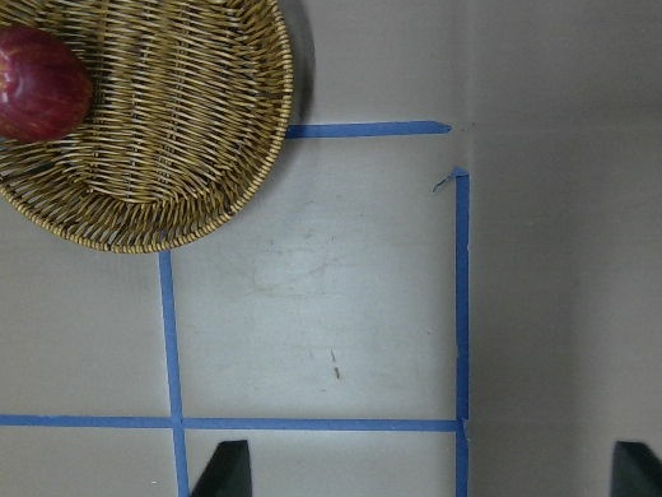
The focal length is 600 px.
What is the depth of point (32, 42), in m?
0.39
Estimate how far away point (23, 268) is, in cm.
48.3
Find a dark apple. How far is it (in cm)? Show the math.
Position in the image: (26, 86)
Edge pixels: (26, 27), (26, 142)
Apparent size = 142 - 27 = 115 px
True size ≈ 7.5 cm
Depth = focal length · true size / apparent size = 600 · 7.5 / 115 = 39.1 cm
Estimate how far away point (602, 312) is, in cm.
45.4
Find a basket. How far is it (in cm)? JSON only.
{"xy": [181, 41], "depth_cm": 43.9}
